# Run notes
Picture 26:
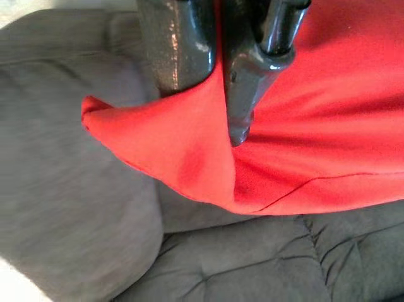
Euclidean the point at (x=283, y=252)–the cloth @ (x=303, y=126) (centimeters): 79
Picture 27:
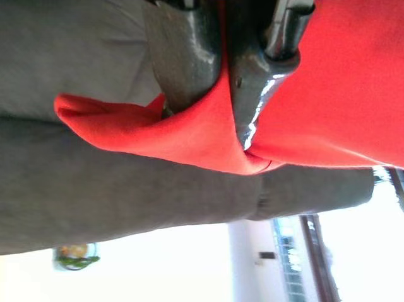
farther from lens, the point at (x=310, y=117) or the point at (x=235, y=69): point at (x=310, y=117)
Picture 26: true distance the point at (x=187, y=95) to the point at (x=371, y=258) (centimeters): 103
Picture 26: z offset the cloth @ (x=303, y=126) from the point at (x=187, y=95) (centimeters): 5
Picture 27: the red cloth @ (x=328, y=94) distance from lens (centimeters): 10
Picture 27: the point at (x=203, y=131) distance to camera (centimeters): 6
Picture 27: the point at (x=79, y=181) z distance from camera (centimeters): 43
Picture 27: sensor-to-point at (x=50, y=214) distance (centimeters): 41
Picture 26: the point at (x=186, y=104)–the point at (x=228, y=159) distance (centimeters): 2
